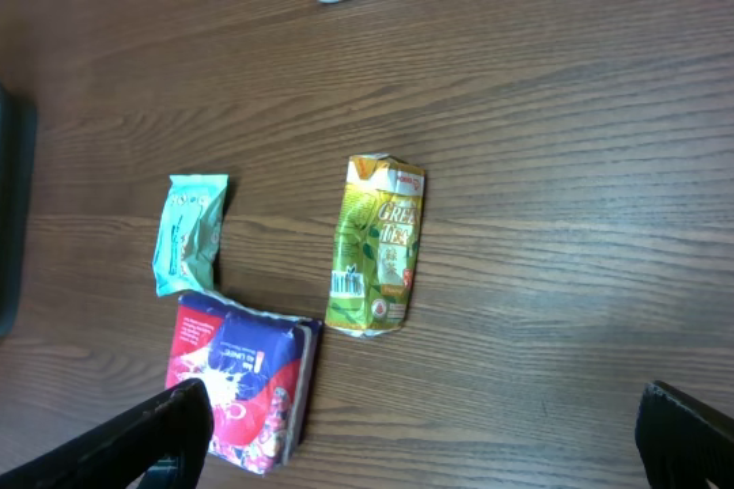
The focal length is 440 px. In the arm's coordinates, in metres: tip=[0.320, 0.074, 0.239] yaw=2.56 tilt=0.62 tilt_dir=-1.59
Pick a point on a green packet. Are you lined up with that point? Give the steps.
Green packet: at (381, 208)
Going straight down, the gripper lands at: (544, 317)
Error right in the image ≈ -0.112 m
Error up in the image ≈ 0.081 m
Image right, in the arm's axes = (cos(yaw), sin(yaw)) = (cos(2.56), sin(2.56)) = (-0.836, 0.549)
Image up, in the arm's axes = (-sin(yaw), cos(yaw)) = (-0.549, -0.836)
Move = error right × image right + error up × image up = -0.112 × (-0.836, 0.549) + 0.081 × (-0.549, -0.836) = (0.049, -0.129) m
Goal = tip + move = (0.320, 0.074) + (0.049, -0.129) = (0.369, -0.055) m
Length of the move = √(0.049² + (-0.129)²) = 0.138 m
Lined up (within 0.02 m)? 0.138 ≥ 0.02, so no
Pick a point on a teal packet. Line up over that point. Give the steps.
Teal packet: at (188, 238)
Going straight down, the gripper lands at: (544, 317)
Error right in the image ≈ -0.330 m
Error up in the image ≈ 0.068 m
Image right, in the arm's axes = (cos(yaw), sin(yaw)) = (cos(2.56), sin(2.56)) = (-0.836, 0.549)
Image up, in the arm's axes = (-sin(yaw), cos(yaw)) = (-0.549, -0.836)
Move = error right × image right + error up × image up = -0.330 × (-0.836, 0.549) + 0.068 × (-0.549, -0.836) = (0.239, -0.238) m
Goal = tip + move = (0.320, 0.074) + (0.239, -0.238) = (0.559, -0.164) m
Length of the move = √(0.239² + (-0.238)²) = 0.337 m
Lined up before the move (within 0.02 m)? 0.337 ≥ 0.02, so no
